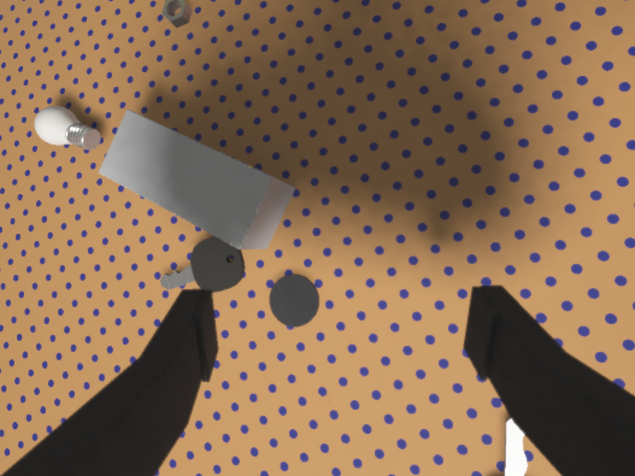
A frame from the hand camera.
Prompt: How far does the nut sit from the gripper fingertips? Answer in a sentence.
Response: The gap between the jaw tips and the nut is about 18.5 cm.

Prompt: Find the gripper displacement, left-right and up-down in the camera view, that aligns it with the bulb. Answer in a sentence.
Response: Lining the jaws up with the bulb requires a translation of 13.6 cm left and 4.0 cm up.

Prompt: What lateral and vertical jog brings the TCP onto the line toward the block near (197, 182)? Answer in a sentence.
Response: Aiming the tool tip at the block near (197, 182) without moving forward requires 5.6 cm left and 2.7 cm up.

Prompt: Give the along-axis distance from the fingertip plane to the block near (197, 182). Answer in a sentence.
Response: To be level with the block near (197, 182), the gripper must still advance 5.5 cm.

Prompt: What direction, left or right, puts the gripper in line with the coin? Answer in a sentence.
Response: To bring the tool in line with the coin, nudge it left.

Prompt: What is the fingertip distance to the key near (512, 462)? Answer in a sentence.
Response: The key near (512, 462) lies roughly 9.5 cm from the fingertips.

